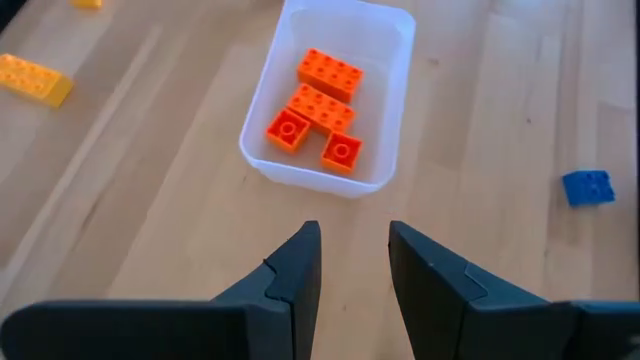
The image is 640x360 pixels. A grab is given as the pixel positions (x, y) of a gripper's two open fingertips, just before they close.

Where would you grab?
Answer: [[562, 169], [602, 214]]

